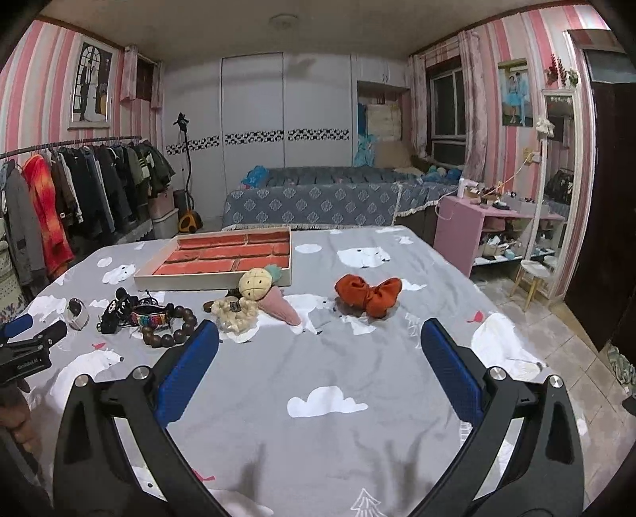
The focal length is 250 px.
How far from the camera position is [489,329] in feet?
0.89

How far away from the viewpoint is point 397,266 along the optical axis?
18.54 inches

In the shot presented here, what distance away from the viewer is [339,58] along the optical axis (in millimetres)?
2803

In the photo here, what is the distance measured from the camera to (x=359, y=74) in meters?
2.93

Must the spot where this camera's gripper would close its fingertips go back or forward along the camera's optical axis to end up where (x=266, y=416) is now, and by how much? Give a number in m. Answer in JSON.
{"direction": "forward", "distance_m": 0.066}

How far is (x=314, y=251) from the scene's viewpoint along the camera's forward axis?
1.828ft

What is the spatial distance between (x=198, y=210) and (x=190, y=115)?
4.912ft

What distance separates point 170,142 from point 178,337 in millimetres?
3839

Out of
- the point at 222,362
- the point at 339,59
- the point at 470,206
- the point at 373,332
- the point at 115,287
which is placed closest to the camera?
the point at 222,362

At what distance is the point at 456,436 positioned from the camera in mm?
151

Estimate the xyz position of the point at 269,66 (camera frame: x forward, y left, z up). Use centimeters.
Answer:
(276.2, 69.9, 270.8)

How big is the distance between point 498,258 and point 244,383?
2.05m

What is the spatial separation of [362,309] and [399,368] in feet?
0.39

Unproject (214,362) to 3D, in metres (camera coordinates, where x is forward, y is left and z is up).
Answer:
(0.260, 0.126, -0.134)

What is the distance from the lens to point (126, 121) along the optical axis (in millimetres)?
2002

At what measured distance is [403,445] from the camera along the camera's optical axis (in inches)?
6.22

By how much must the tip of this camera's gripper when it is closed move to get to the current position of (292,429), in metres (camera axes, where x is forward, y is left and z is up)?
(0.054, 0.024, -0.126)

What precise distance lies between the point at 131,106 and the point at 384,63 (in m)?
3.68

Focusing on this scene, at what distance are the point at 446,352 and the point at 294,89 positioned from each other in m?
3.78

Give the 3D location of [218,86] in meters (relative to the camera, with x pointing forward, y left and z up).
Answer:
(2.774, 1.450, 2.440)

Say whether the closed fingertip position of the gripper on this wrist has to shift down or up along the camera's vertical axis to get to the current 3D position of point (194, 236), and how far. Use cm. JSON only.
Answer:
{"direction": "up", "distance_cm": 8.1}

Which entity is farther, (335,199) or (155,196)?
(155,196)

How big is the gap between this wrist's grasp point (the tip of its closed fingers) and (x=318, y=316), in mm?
219

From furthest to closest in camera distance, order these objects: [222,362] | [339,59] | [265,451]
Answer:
1. [339,59]
2. [222,362]
3. [265,451]

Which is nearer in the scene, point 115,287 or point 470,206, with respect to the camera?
point 115,287

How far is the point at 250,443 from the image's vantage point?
16.6 cm

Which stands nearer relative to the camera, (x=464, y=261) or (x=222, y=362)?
(x=222, y=362)
